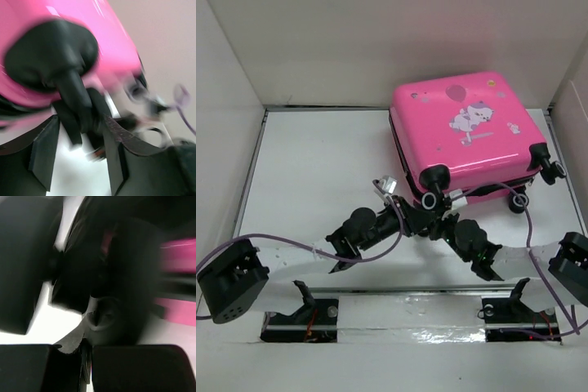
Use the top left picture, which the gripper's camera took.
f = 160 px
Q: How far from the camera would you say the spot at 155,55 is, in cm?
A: It's 66.4 cm away.
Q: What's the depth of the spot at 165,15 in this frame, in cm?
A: I'd say 62.6 cm.
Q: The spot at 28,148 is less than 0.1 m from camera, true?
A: yes
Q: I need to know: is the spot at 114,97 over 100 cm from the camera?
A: no
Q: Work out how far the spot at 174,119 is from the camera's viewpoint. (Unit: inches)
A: Around 25.8 in.
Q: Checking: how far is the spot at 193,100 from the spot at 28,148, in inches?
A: Best guess: 26.4 in.
